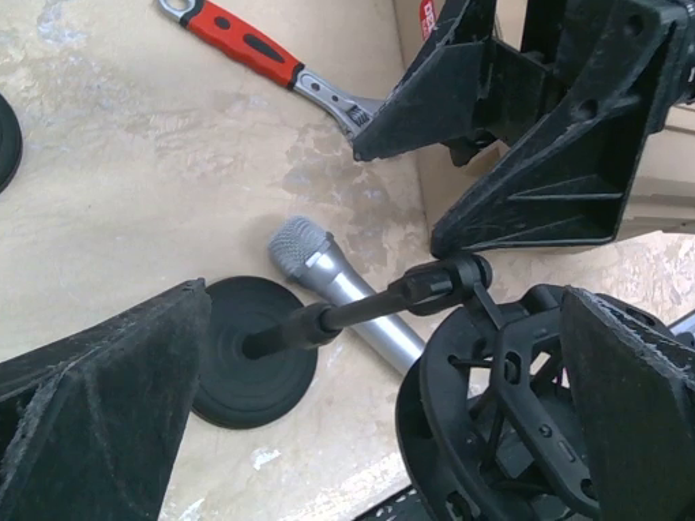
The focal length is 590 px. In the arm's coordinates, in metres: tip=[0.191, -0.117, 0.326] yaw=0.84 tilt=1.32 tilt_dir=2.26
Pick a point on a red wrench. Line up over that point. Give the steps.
Red wrench: at (252, 44)
Spot straight below the gripper: (162, 403)
Error right in the picture ≈ 0.019 m
Error up in the picture ≈ 0.298 m
Picture right, in the arm's axes = (cos(yaw), sin(yaw)) = (cos(0.84), sin(0.84)) = (0.667, 0.745)
Picture up, in the arm's axes = (-sin(yaw), cos(yaw)) = (-0.745, 0.667)
Move = error right * picture right + error up * picture up = 0.019 * (0.667, 0.745) + 0.298 * (-0.745, 0.667) = (-0.209, 0.213) m
Target = tip + move = (0.191, -0.117) + (-0.209, 0.213) = (-0.018, 0.096) m
Distance to move = sqrt((-0.209)^2 + 0.213^2) = 0.298 m
Lined up before the move (within 0.02 m)? 0.298 >= 0.02, so no
